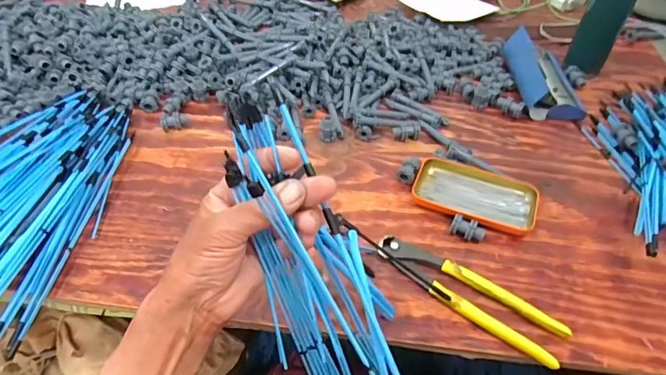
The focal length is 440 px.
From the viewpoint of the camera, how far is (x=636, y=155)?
59.4cm

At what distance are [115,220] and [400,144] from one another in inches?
15.29

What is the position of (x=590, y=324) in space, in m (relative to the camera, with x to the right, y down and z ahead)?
(0.264, 0.141, 0.449)

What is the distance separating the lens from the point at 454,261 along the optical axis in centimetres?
48.9

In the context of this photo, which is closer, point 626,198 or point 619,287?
point 619,287

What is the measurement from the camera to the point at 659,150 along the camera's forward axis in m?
0.575

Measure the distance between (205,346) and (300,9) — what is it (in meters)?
0.758

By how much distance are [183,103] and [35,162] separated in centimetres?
21.5

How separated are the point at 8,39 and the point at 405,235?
73.4 centimetres

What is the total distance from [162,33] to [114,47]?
0.272ft

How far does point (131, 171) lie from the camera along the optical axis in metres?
0.595

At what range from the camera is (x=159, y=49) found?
0.740 m

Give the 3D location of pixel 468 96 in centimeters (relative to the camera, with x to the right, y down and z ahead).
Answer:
(21.4, -14.4, 69.0)

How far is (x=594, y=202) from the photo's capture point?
561 millimetres

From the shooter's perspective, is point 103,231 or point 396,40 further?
point 396,40

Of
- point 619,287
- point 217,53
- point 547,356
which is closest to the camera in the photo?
point 547,356

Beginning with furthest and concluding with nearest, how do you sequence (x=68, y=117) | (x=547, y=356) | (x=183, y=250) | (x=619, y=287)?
(x=68, y=117) → (x=619, y=287) → (x=547, y=356) → (x=183, y=250)

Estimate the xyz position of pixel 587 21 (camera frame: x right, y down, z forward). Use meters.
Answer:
(0.406, -0.265, 0.700)

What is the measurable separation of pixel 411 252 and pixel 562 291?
0.165m

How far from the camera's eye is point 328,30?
782mm

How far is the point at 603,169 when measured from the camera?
59.6 cm

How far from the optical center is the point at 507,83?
70.0cm

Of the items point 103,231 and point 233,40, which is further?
point 233,40
